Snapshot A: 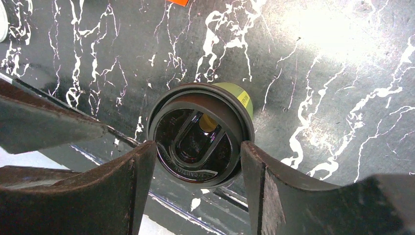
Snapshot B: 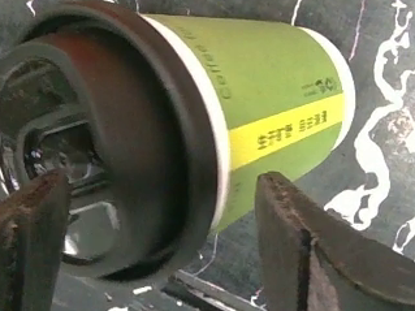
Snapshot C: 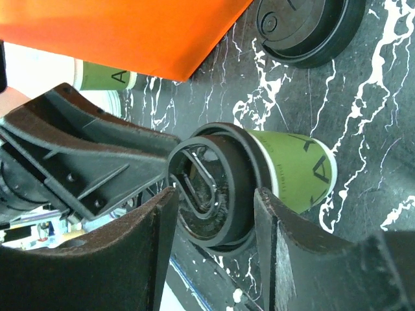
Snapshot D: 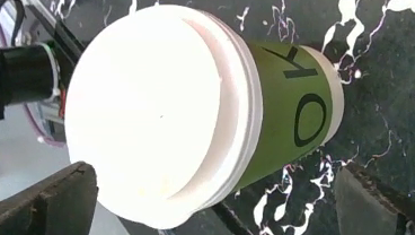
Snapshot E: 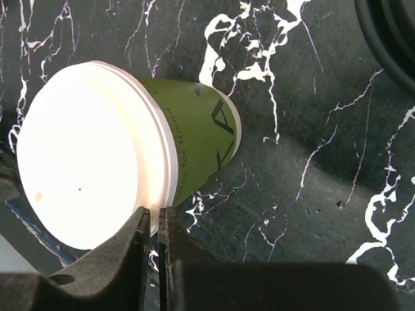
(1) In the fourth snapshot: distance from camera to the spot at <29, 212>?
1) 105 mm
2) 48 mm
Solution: 1
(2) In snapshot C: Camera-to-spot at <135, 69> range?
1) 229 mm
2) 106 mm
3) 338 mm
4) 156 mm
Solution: 3
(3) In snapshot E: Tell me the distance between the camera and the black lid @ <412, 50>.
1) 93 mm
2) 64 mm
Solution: 1
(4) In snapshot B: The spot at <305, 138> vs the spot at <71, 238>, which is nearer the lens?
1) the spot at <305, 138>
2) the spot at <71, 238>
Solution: 2
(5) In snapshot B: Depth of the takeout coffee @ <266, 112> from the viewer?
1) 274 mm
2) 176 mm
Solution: 2
